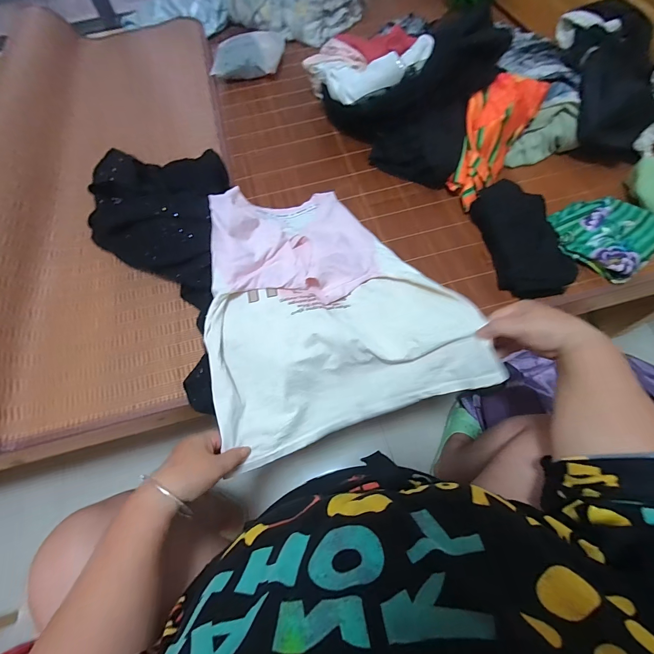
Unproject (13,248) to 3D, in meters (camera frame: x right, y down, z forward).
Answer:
(-0.560, -0.141, 0.582)

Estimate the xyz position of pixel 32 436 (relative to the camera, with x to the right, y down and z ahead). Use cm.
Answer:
(-42.1, 15.7, 46.5)

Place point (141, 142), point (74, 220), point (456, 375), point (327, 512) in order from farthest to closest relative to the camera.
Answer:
1. point (141, 142)
2. point (74, 220)
3. point (456, 375)
4. point (327, 512)

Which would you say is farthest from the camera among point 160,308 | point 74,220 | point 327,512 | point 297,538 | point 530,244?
point 74,220

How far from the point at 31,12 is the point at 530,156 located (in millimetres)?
1528

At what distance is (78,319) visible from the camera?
56.3 cm

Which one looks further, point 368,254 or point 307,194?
point 307,194

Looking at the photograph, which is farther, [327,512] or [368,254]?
[368,254]

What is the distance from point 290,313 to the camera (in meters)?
0.477

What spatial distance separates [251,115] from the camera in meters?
0.814

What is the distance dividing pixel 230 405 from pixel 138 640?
0.231m

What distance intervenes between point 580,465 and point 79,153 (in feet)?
3.561

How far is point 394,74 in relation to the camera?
586 millimetres

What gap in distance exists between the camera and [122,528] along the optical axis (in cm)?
31.7

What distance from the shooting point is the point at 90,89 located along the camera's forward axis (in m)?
0.896

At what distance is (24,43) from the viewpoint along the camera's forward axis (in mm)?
940

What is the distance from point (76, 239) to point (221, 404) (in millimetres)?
505

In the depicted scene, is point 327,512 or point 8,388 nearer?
point 327,512

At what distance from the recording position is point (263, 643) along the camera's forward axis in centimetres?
18.6

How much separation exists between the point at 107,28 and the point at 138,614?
1.561 m

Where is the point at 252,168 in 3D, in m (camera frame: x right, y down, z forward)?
(-0.164, -0.348, 0.717)

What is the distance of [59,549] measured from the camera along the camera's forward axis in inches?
14.88

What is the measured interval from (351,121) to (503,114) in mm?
300
